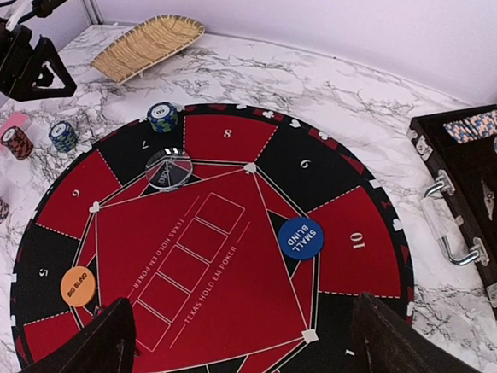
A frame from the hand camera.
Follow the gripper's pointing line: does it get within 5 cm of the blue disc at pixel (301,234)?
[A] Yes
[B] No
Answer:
B
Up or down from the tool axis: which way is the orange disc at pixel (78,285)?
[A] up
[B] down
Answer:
B
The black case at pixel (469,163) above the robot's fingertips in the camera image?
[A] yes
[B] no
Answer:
A
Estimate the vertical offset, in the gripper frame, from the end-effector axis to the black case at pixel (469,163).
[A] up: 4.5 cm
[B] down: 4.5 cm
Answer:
B
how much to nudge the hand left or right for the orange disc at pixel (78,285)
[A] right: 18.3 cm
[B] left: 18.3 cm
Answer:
B
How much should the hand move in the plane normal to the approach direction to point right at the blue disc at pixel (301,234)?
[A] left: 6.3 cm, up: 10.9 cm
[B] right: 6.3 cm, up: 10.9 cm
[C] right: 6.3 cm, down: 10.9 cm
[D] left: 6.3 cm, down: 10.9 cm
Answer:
C
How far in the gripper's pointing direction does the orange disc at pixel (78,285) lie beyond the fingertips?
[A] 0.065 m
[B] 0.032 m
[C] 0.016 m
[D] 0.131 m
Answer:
D
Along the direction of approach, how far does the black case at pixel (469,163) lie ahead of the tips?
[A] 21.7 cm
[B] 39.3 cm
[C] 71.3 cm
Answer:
A
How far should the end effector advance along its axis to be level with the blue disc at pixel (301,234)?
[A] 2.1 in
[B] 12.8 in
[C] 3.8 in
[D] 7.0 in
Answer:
D
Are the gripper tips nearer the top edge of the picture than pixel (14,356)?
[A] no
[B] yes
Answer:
B
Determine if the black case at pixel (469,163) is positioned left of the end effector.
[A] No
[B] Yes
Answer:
A
